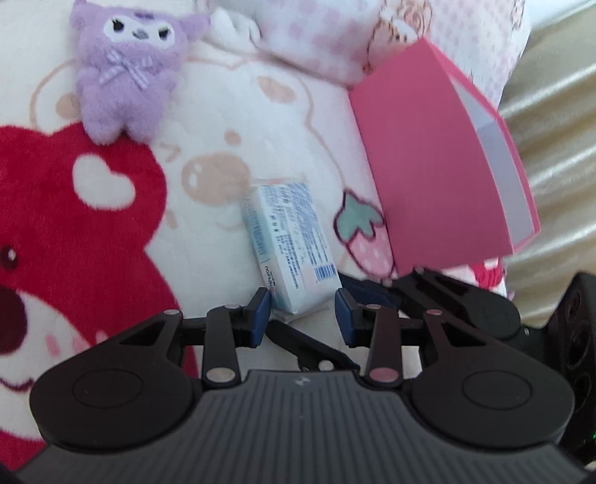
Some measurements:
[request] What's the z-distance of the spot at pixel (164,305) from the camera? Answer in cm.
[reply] 13.0
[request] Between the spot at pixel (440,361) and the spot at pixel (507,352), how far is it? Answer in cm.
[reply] 2.2
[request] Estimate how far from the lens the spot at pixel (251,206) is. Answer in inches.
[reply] 6.4
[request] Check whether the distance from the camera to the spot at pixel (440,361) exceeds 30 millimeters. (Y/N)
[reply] Y
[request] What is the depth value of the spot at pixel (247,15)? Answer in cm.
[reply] 18.0
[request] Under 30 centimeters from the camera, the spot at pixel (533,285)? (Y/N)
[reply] N
